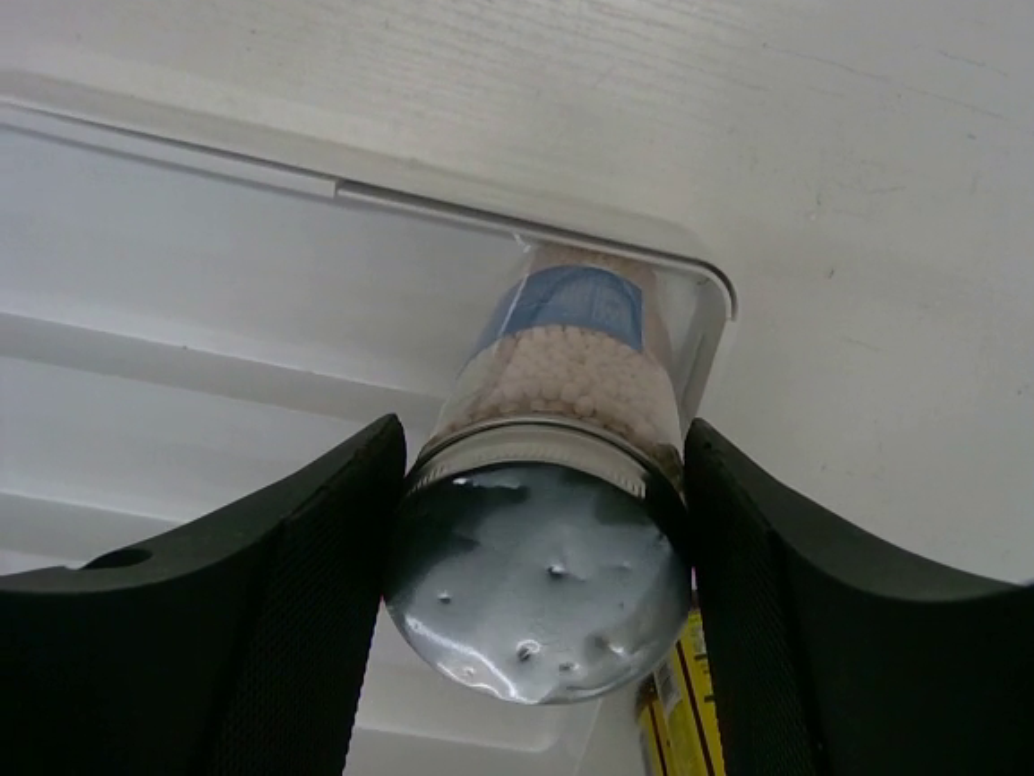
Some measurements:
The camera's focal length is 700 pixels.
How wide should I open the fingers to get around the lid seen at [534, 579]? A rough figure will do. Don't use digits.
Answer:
Five centimetres.
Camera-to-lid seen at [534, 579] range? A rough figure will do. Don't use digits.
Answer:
Twelve centimetres.
